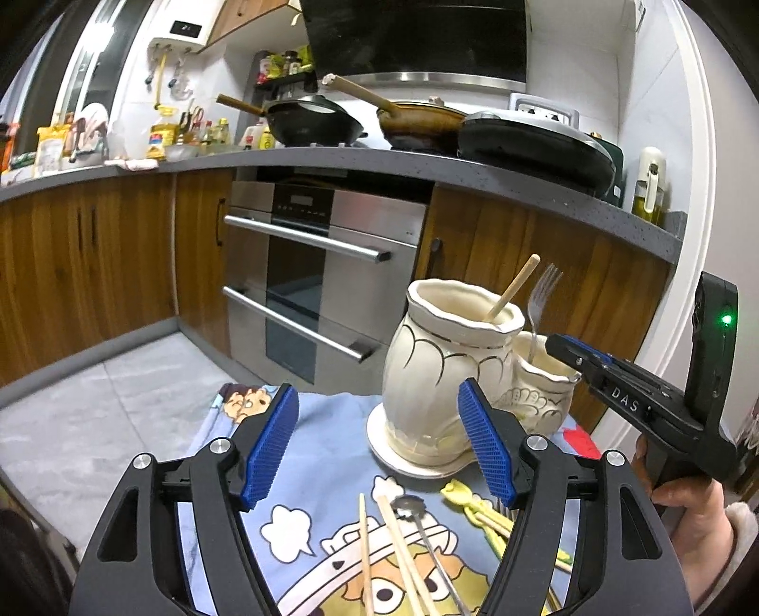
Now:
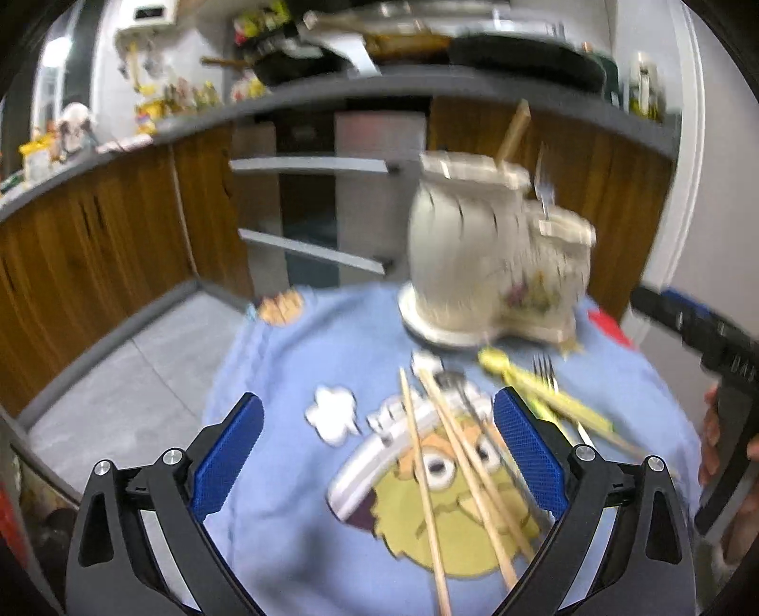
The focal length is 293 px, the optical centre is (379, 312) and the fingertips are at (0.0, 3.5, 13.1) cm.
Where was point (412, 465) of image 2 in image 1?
[361, 590]
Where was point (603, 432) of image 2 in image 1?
[560, 562]
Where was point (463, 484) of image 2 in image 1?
[408, 611]
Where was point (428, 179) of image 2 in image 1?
[413, 312]
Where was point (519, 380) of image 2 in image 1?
[479, 515]
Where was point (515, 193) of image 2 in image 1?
[504, 336]
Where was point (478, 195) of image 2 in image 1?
[463, 340]
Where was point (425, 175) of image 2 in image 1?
[411, 305]
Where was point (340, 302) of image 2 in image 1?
[308, 409]
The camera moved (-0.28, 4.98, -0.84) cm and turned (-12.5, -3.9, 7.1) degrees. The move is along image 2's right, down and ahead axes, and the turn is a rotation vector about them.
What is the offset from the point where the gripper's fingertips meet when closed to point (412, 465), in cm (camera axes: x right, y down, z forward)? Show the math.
In image 1: (361, 590)
Lens distortion: too large to triangulate
Depth ~ 16.5 cm
Right of the camera ~ 2.1 cm
Down from the camera ~ 9.6 cm
Offset = (right, down, depth) - fingertips = (2.1, 9.6, 16.5) - (0.0, 3.5, 13.1) = (2.1, 6.1, 3.4) cm
Between the fingers? no
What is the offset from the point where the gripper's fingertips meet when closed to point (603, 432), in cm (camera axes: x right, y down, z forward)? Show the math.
In image 1: (560, 562)
Lens distortion: too large to triangulate
Depth ~ 16.4 cm
Right of the camera ~ 17.4 cm
Down from the camera ~ 9.4 cm
Offset = (right, down, depth) - fingertips = (17.4, 9.4, 16.4) - (0.0, 3.5, 13.1) = (17.4, 5.9, 3.3) cm
Between the fingers? no
